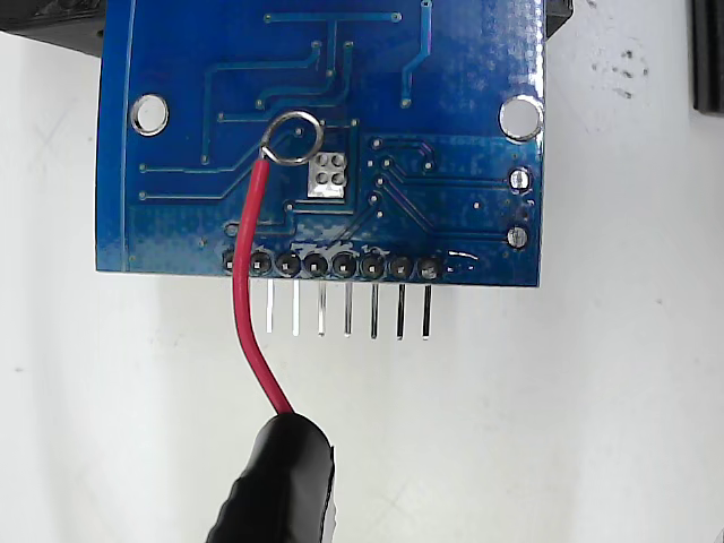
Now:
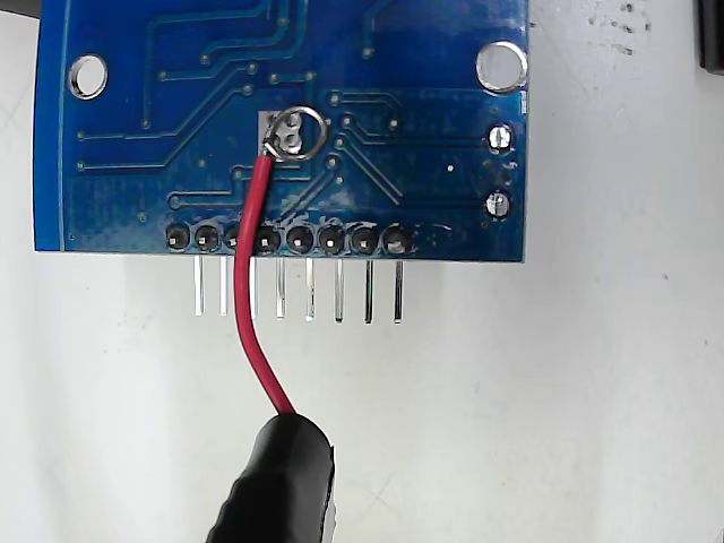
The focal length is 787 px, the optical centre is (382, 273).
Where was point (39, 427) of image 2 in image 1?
[69, 437]
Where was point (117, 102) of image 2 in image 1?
[177, 139]
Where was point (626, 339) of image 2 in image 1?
[622, 359]
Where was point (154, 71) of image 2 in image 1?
[213, 113]
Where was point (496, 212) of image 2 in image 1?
[515, 243]
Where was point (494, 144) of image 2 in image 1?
[515, 185]
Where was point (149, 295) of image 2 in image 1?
[182, 315]
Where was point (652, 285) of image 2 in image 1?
[646, 310]
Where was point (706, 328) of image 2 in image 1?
[696, 349]
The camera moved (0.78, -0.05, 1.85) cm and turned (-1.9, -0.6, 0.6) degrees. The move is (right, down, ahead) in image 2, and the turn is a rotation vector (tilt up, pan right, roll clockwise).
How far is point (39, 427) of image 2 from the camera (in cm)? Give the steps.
Match in image 1: (69, 437)
Lens distortion: too large to triangulate
Depth ≈ 22.5 cm
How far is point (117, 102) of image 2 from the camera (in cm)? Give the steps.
Match in image 1: (177, 139)
Lens distortion: too large to triangulate
Depth ≈ 12.5 cm
